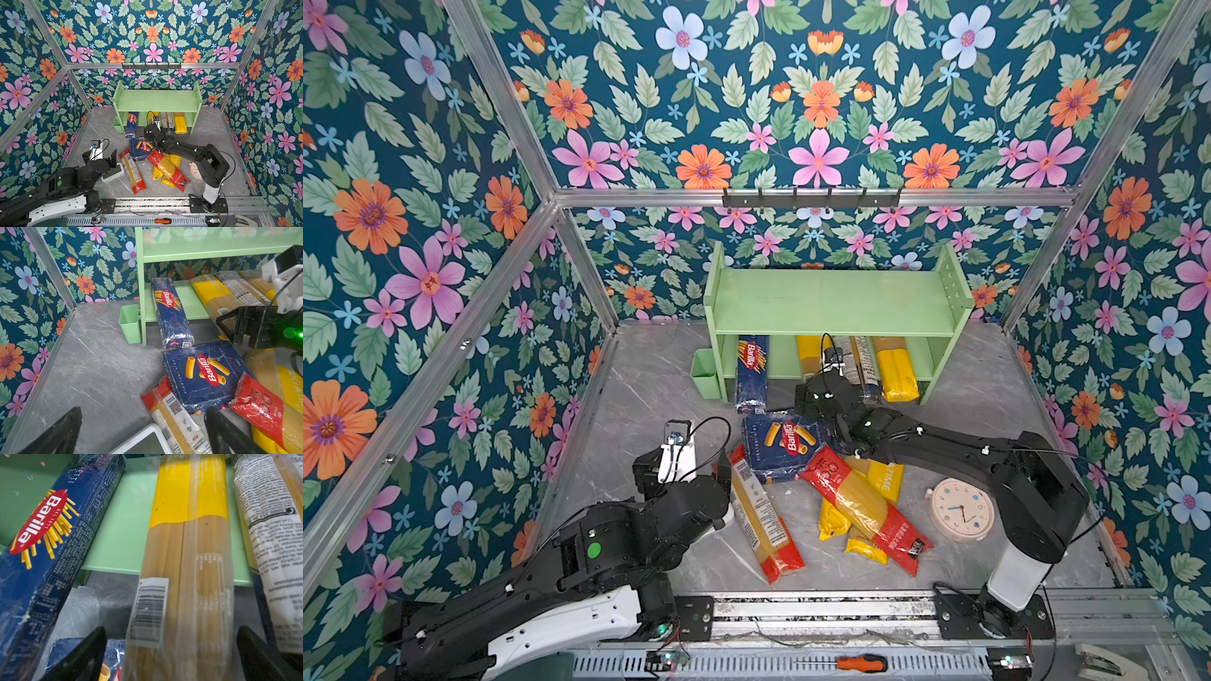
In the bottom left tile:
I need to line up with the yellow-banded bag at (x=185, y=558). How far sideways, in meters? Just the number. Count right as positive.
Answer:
0.013
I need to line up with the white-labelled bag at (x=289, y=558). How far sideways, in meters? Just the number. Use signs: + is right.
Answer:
0.080
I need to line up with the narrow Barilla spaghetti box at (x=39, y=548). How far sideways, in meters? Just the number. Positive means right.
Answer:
-0.116
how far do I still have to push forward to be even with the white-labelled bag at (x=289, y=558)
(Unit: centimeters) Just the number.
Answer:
2.3
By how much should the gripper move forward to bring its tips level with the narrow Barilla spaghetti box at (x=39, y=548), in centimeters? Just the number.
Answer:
6.0
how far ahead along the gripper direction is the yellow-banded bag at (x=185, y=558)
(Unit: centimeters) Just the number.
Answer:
3.2
